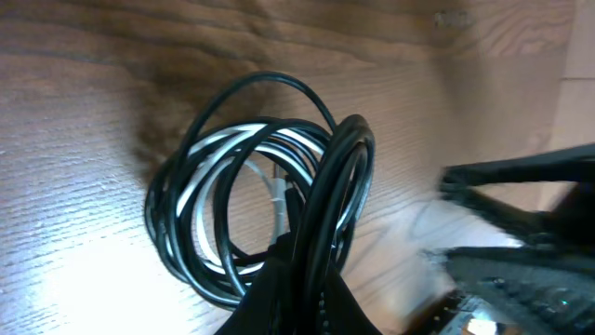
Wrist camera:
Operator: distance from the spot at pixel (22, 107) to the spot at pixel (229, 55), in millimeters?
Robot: 111
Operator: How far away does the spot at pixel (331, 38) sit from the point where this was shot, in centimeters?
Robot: 24.6
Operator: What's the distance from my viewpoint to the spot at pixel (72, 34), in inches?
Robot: 5.8
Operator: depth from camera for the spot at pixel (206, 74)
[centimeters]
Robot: 19.1
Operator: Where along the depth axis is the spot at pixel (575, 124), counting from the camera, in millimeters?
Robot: 661
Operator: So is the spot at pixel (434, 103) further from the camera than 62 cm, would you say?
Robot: no
